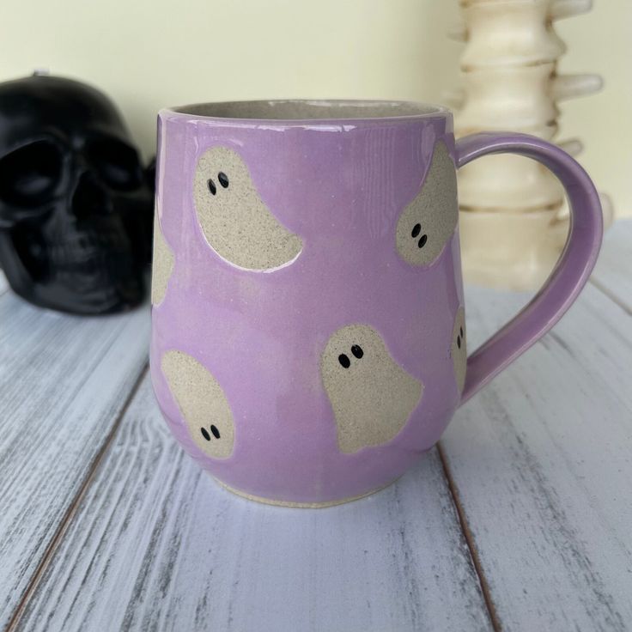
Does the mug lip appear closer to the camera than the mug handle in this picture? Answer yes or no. Yes.
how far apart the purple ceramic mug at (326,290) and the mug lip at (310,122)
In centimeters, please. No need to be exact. ~4 centimetres.
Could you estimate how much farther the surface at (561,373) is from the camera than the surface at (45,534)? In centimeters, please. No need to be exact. ~9 centimetres.
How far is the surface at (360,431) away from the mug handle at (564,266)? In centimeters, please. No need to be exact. ~8 centimetres.
